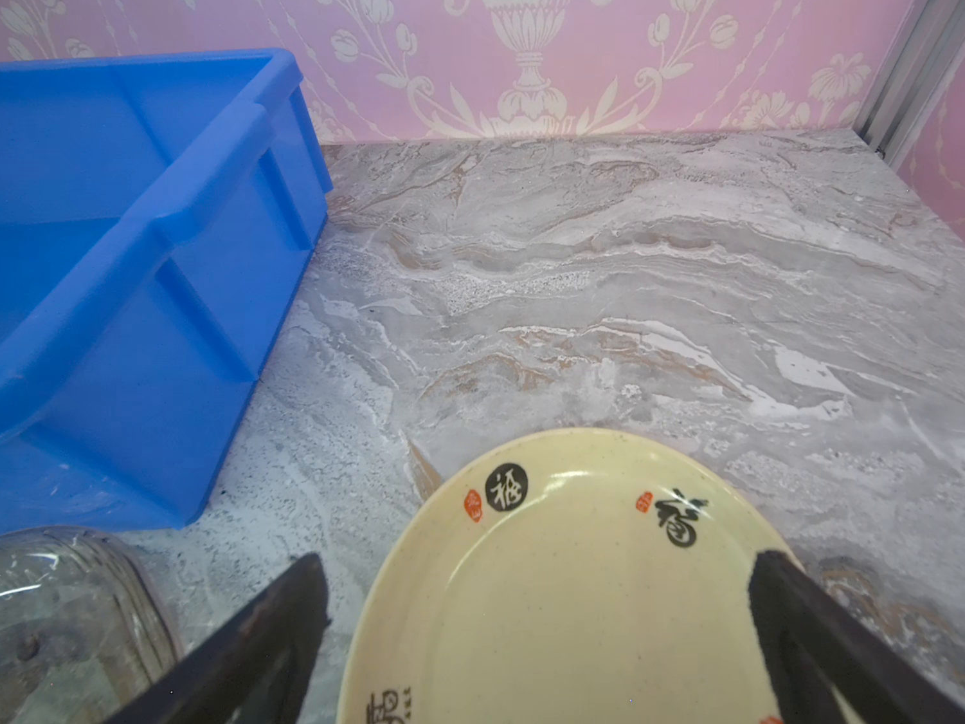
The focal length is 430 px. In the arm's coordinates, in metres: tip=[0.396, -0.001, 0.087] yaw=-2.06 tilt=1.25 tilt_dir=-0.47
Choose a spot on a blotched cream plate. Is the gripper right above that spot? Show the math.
Blotched cream plate: pixel (556, 605)
Going straight down, the gripper lands at: (542, 657)
Offset right in the image ≈ 0.005 m
Offset up in the image ≈ 0.014 m
Image right, in the arm's axes = (cos(yaw), sin(yaw)) = (cos(-2.06), sin(-2.06)) = (-0.470, -0.883)
Image up, in the arm's axes = (-sin(yaw), cos(yaw)) = (0.883, -0.470)
Move = offset right · image right + offset up · image up = 0.005 · (-0.470, -0.883) + 0.014 · (0.883, -0.470) = (0.010, -0.011) m
Target = tip + move = (0.396, -0.001) + (0.010, -0.011) = (0.406, -0.012) m
Distance to move = √(0.010² + (-0.011)²) = 0.015 m
Lined up (within 0.02 m)? 0.015 < 0.02, so yes
